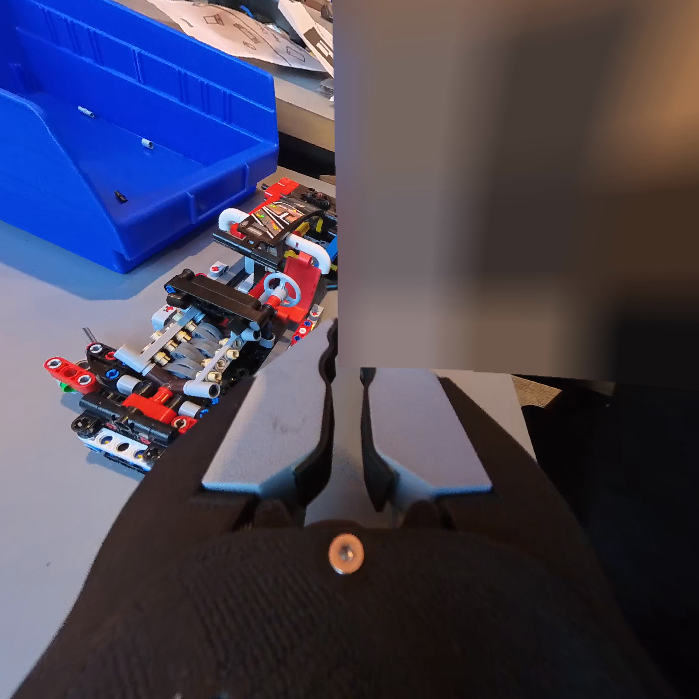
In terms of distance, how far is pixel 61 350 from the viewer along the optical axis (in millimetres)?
167

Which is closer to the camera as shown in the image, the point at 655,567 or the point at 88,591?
the point at 88,591

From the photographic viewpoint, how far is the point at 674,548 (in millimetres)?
129

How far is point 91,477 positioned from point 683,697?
0.297 metres

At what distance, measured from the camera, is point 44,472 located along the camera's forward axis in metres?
0.132

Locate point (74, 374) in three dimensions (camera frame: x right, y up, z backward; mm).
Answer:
(-130, -12, -138)

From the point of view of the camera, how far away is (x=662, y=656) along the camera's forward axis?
149 millimetres

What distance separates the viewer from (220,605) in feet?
0.145

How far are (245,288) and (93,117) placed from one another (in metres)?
0.307

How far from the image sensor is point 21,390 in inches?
5.87

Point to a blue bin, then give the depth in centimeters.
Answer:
(226,94), 27.7 centimeters

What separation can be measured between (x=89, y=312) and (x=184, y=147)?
240 millimetres

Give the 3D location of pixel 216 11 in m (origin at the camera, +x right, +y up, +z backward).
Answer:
(-0.169, 0.428, -0.371)

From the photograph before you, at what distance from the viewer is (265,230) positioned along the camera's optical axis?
0.172 meters

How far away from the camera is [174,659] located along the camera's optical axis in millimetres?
39

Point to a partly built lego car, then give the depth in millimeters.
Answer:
(212, 302), 150 millimeters

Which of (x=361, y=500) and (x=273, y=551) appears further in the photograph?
(x=361, y=500)
